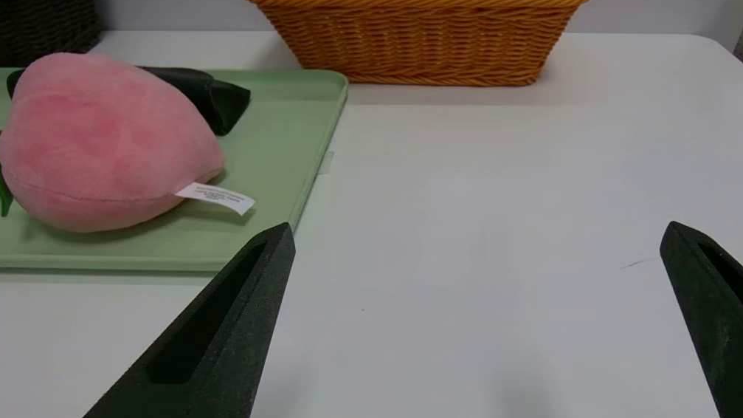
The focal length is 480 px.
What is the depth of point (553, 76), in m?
0.463
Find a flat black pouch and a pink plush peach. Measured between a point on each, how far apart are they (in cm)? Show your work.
Flat black pouch: at (210, 97), depth: about 35.6 cm
Pink plush peach: at (102, 140), depth: about 24.3 cm
Gap across the image: about 6.1 cm
Depth gap = 35.6 - 24.3 = 11.3 cm
Total distance = sqrt(gap across the image^2 + depth gap^2) = sqrt(6.1^2 + 11.3^2) = 12.8 cm
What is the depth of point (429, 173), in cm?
33.3
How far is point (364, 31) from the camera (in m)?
0.409
